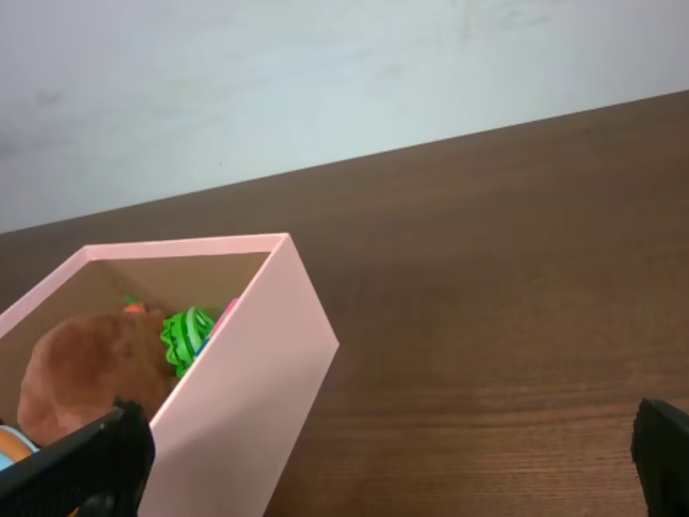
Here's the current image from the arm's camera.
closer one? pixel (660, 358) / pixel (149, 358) Pixel (660, 358)
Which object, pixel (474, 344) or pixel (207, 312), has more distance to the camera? Pixel (207, 312)
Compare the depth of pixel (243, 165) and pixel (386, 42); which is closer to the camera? Pixel (386, 42)
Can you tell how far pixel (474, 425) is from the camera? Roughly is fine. 26cm
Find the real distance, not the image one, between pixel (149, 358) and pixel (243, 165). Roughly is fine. 40cm
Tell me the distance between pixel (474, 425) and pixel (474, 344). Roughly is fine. 6cm
